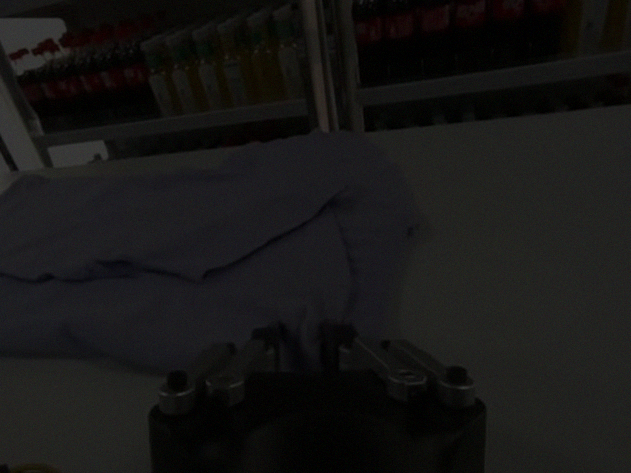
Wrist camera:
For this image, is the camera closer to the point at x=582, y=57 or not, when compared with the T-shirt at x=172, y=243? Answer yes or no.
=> no
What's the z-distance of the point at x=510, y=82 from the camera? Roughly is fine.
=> 921mm or so.
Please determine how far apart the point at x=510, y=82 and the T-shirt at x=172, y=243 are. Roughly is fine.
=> Around 842mm, point to point.
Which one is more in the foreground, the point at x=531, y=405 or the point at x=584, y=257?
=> It's the point at x=531, y=405.
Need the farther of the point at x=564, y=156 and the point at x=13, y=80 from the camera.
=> I'd go with the point at x=13, y=80.
